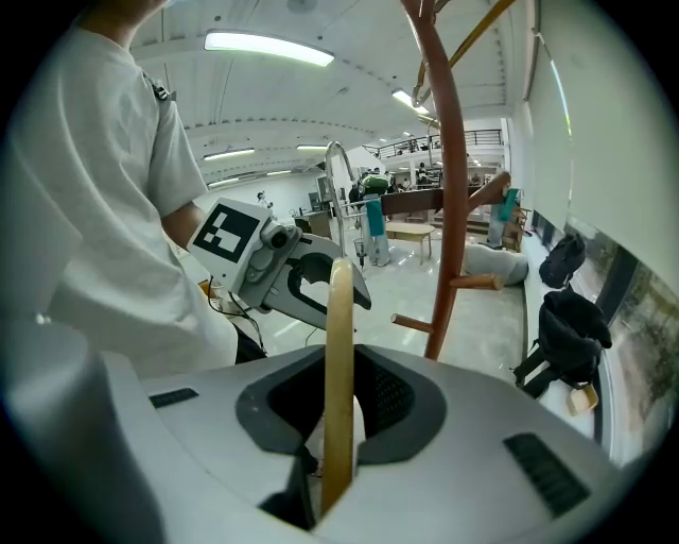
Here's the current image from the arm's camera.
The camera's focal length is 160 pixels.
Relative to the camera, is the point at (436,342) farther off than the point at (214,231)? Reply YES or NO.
YES
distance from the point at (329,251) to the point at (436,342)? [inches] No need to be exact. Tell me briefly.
The real-world distance between the point at (329,251) and the point at (436,342) is approximately 11 in.
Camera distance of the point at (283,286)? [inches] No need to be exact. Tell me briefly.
The camera is separated from the point at (283,286) by 6 in.
